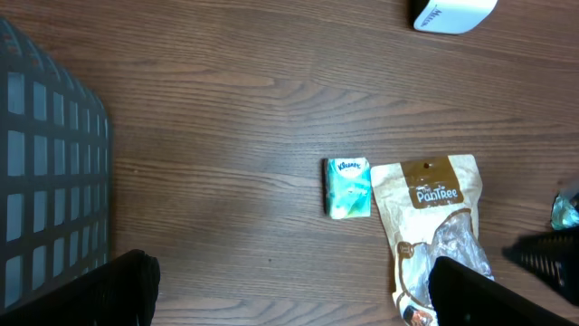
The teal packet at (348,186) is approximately 2.2 in in width.
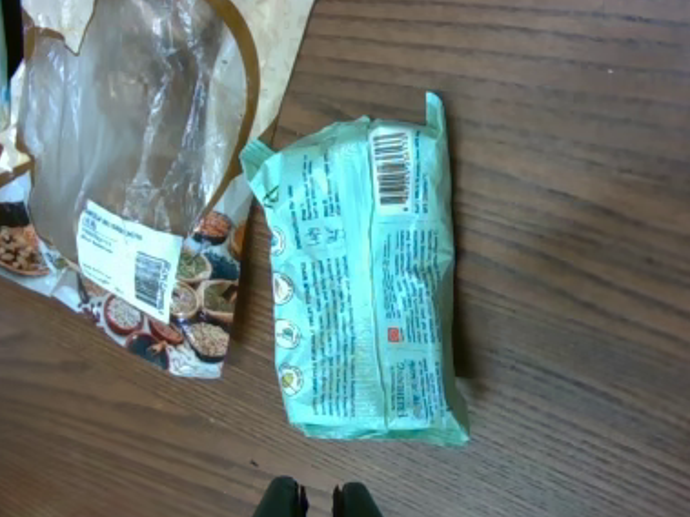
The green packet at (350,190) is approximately 2.6 in in width.
